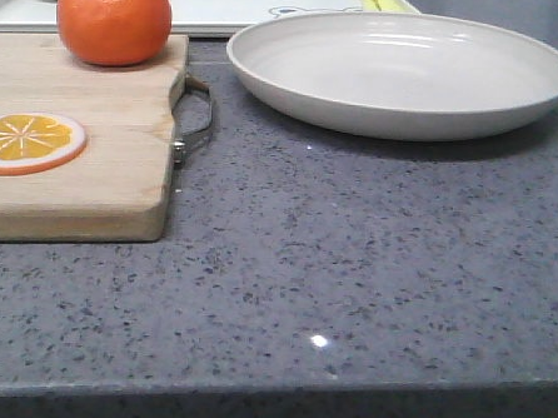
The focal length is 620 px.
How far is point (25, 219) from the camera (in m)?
0.231
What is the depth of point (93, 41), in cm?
35.7
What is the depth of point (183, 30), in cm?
48.5
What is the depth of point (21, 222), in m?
0.232
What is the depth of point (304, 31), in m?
0.452
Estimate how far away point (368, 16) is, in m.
0.458
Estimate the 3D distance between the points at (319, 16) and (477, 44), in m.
0.111
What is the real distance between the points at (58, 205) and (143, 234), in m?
0.034
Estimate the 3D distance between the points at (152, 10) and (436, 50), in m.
0.208
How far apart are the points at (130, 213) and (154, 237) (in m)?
0.013
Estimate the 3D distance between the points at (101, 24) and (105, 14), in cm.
0.6
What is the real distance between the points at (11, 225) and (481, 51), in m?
0.330
